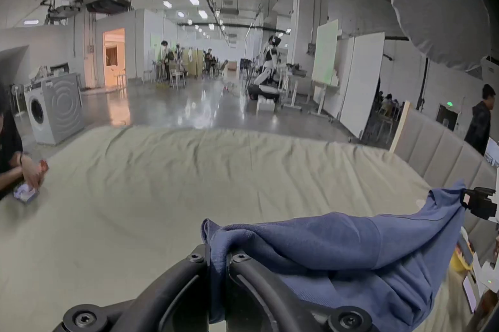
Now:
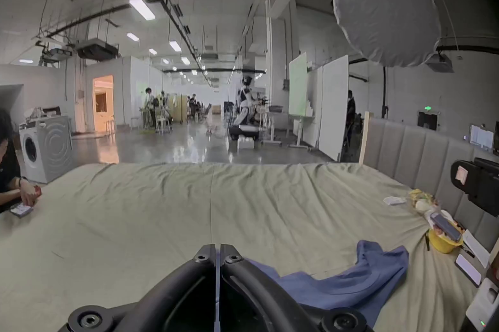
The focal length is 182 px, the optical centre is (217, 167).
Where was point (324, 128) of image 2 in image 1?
[349, 101]
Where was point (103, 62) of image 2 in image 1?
[115, 15]
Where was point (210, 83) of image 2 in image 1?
[227, 38]
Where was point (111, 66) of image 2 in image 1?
[122, 19]
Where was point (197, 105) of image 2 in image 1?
[213, 60]
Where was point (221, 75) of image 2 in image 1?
[239, 31]
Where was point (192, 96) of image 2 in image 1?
[208, 51]
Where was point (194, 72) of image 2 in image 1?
[211, 26]
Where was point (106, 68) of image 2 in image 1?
[118, 22]
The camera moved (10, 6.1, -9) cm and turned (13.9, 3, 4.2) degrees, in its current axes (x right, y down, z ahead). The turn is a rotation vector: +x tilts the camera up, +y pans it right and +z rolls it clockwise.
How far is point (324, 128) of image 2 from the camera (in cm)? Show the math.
Match in image 1: (349, 101)
Lens distortion: too large to triangulate
Depth ≈ 300.5 cm
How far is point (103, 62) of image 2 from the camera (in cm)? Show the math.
Match in image 1: (115, 15)
Lens distortion: too large to triangulate
Depth ≈ 550.4 cm
